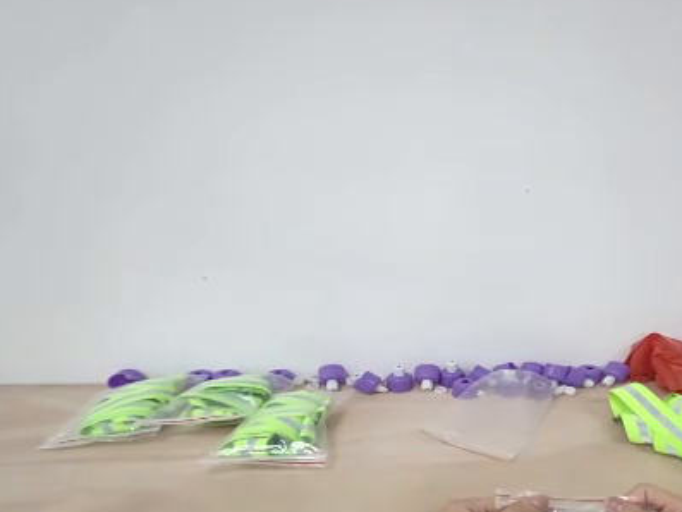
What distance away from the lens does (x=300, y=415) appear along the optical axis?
621 millimetres

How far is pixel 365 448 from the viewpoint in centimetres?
59.2

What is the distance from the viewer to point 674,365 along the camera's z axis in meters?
0.636

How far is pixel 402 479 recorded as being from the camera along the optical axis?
522 millimetres

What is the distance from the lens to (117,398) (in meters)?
0.755

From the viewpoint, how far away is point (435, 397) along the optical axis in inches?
27.29

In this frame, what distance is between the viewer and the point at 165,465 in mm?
609

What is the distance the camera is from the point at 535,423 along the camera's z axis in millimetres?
592
